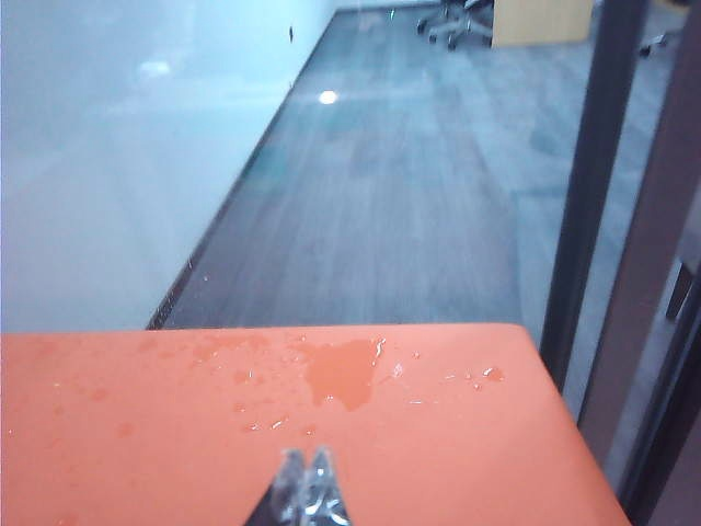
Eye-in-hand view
Looking at this photo, is point column 594, row 88 or point column 587, row 493 farther from where the picture was taken? Answer: point column 594, row 88
Has point column 230, row 419 got more than 90 cm of space between it and the camera? True or false? Answer: False
If you measured straight from point column 71, row 496 to point column 594, row 88 with a ruler, what would you get? I need it in centimetres. Answer: 51.3
Estimate how far from the lens point column 71, row 496 is. I need it in centimetres. Answer: 34.5
how far is point column 496, row 452 from point column 587, row 493 in real life
I need it in centimetres. Answer: 6.1
Check: point column 496, row 452 nearer than 20 cm to camera? True or false? Answer: False
